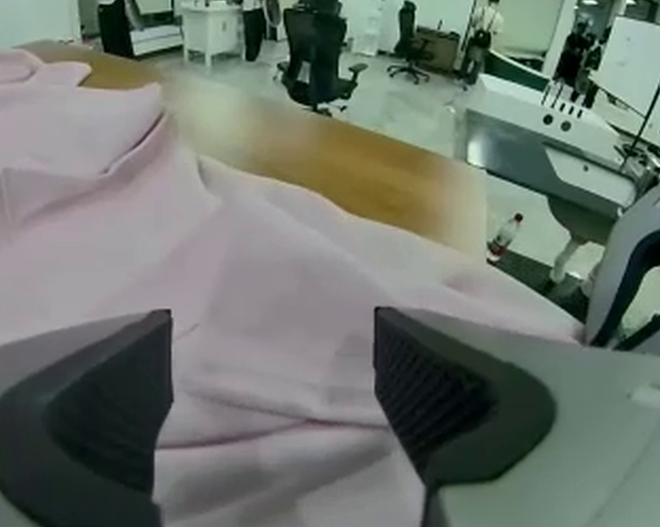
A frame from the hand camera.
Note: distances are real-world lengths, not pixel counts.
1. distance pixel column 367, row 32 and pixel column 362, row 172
6.04 m
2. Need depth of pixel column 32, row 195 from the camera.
0.15 m
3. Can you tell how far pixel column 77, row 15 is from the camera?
2.10 m
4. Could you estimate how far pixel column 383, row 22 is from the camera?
4.72 m
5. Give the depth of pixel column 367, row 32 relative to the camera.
4.78 m
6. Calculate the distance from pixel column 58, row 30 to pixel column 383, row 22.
5.26 m
